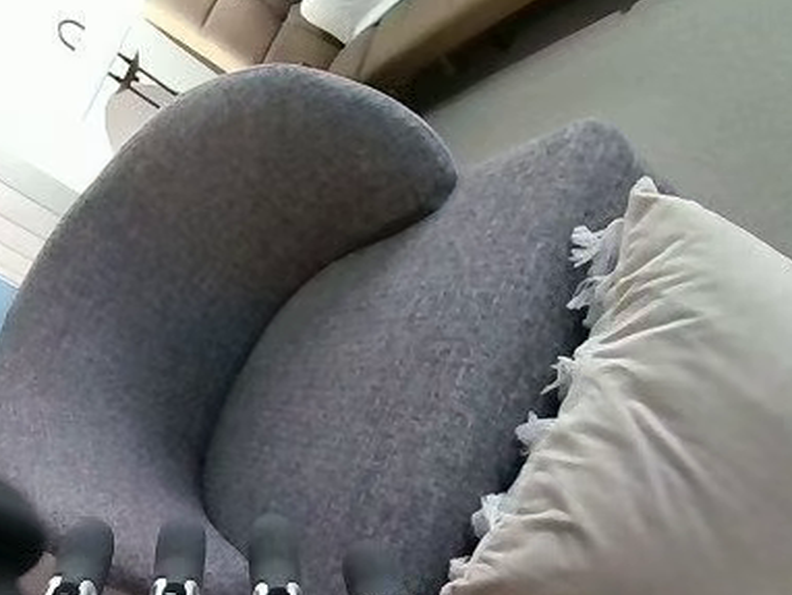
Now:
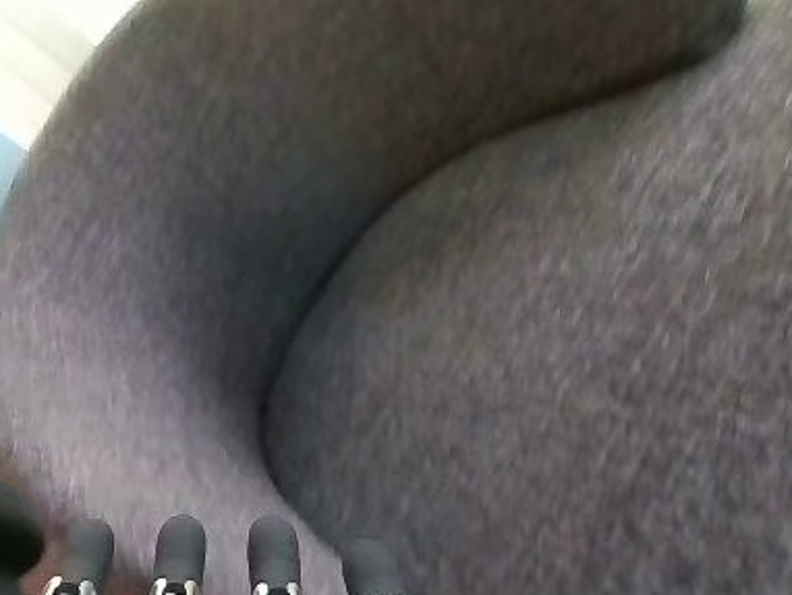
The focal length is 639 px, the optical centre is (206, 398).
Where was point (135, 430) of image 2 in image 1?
[98, 476]
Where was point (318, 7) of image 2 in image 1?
[206, 187]
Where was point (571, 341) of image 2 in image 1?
[356, 389]
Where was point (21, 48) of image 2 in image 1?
[10, 203]
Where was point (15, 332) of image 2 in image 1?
[11, 417]
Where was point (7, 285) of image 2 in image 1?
[4, 384]
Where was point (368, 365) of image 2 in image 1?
[260, 419]
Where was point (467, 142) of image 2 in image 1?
[319, 264]
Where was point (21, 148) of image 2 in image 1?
[13, 287]
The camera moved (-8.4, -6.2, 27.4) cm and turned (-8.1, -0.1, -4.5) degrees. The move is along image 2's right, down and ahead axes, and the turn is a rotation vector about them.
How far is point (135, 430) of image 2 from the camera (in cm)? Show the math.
Match in image 1: (98, 476)
Lens distortion: small
Corrected for the turn = (98, 476) rotated by (8.1, 0.1, 4.5) degrees = (98, 377)
Parallax in y = 377 - 430 = -53 px
Pixels from centre = 377 - 398 = -21 px
Depth = (focal length × move down - pixels from centre × move ahead) / parallax = (639 × (-6.2) - (-21) × 27.4) / (-53) = (-3961.8 - (-575.4)) / (-53) = -3386.4 / (-53) = 63.9 cm
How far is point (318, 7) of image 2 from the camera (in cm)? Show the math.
Match in image 1: (206, 187)
Lens distortion: too large to triangulate
Depth by eye ≈ 68.9 cm
